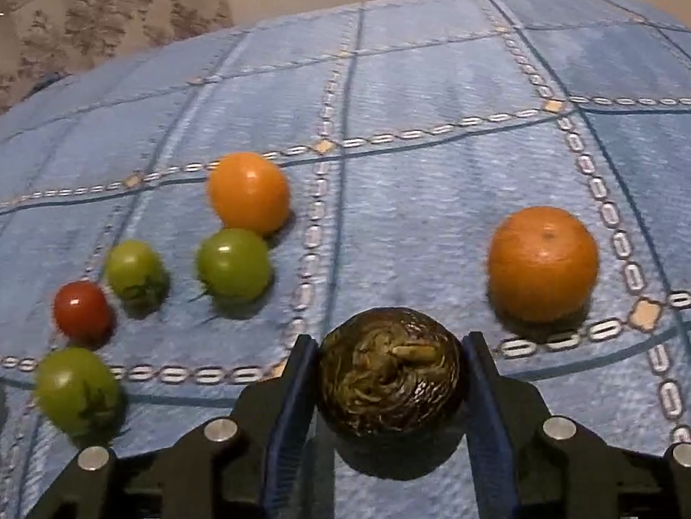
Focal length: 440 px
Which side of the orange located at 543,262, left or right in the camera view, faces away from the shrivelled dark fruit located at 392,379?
right
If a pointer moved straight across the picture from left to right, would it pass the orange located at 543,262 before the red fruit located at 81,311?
no
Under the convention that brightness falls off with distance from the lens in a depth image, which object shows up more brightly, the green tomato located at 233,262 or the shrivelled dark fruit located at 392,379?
the shrivelled dark fruit
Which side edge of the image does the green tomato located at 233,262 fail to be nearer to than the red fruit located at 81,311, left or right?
left
